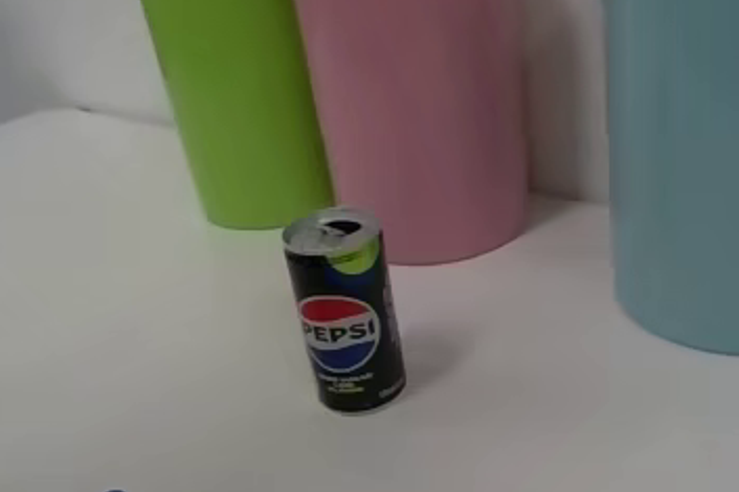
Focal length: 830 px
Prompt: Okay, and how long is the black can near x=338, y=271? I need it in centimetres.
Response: 11.0 centimetres

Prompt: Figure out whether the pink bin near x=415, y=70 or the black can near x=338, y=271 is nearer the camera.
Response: the black can

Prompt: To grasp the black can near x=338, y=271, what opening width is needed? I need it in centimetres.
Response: 4.7 centimetres

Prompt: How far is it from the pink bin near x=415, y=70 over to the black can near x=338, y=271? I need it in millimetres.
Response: 177 millimetres

